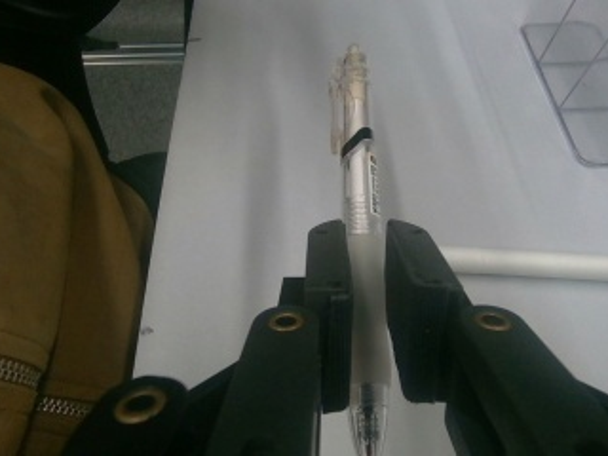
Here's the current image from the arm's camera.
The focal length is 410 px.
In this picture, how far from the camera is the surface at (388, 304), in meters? ~0.088m
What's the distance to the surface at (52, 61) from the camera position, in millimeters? ~281mm
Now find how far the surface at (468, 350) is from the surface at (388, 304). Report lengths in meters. ~0.024m
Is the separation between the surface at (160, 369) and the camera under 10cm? nope
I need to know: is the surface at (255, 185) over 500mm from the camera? nope
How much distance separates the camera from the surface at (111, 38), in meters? ~1.355m
